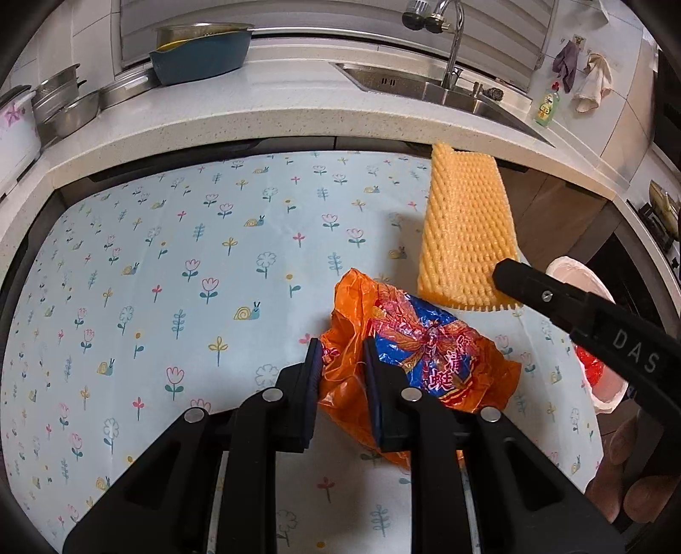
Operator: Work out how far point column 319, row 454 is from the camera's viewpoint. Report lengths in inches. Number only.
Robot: 5.1
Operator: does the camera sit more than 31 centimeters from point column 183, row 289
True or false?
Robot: false
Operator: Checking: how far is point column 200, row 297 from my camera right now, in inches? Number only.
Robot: 7.2
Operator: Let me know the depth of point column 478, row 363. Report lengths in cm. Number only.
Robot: 12.2
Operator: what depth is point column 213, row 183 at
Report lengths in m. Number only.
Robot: 0.272
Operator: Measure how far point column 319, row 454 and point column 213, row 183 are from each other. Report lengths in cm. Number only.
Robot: 29.4
